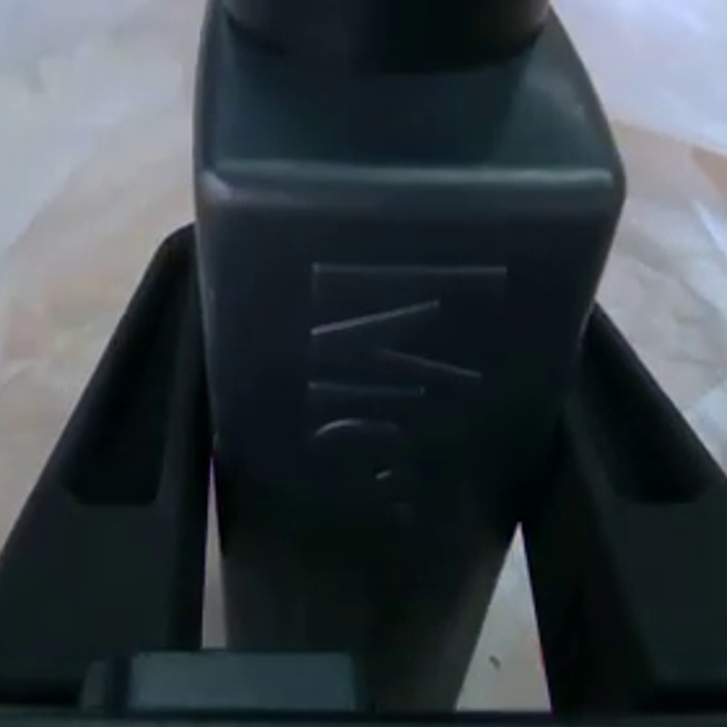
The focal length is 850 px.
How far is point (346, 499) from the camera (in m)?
0.088
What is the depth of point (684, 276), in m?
0.177
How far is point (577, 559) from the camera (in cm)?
8.2
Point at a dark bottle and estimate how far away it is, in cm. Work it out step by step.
Pixel: (414, 180)
Edge pixels: (201, 263), (603, 263)
Size in the image = 603 - 201 = 402 px
Real size: about 3.3 cm
Distance = focal length * real size / size in the image = 850 * 3.3 / 402 = 7.0 cm
